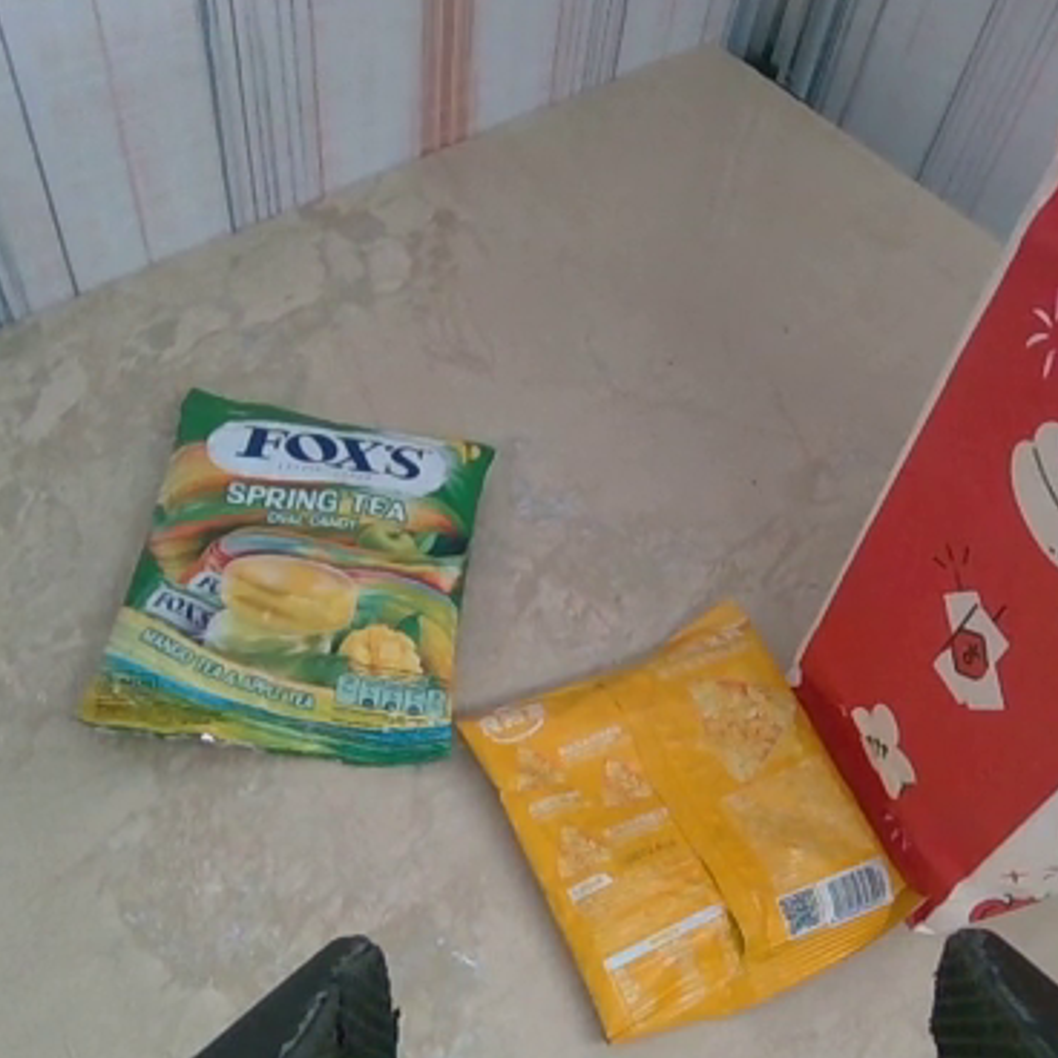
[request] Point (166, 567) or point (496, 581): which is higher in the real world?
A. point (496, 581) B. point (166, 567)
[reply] B
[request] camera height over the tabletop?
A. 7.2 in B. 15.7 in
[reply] B
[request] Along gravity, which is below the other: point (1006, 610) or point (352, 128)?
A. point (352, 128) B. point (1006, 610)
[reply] A
